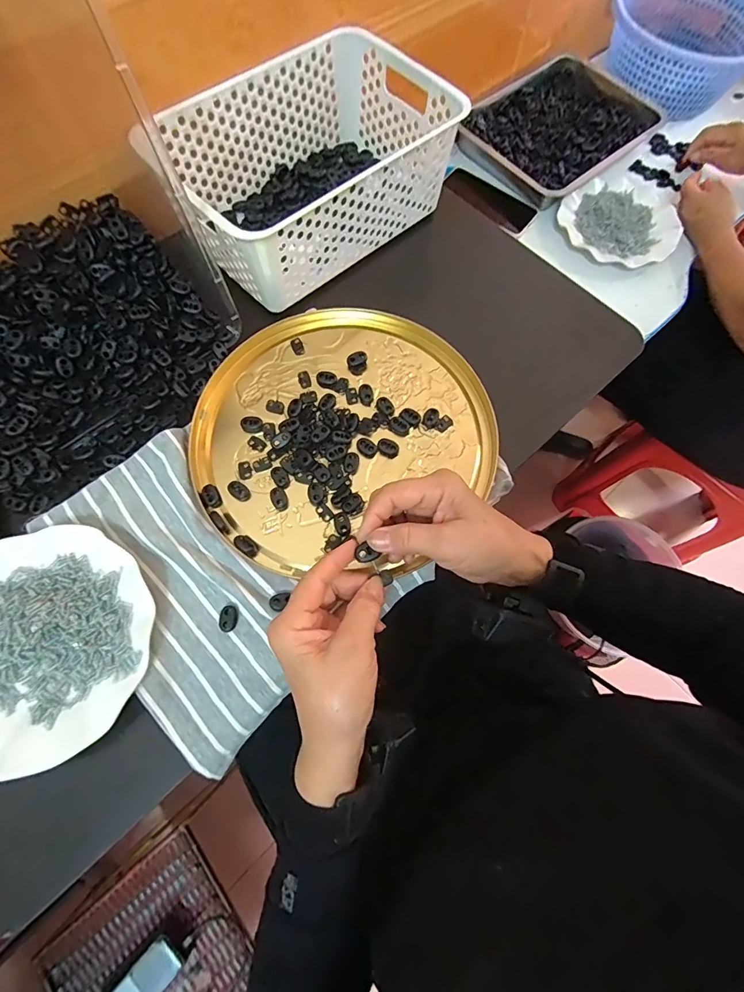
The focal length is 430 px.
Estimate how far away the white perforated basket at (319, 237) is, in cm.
48.3
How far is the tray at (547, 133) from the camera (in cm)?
73.4
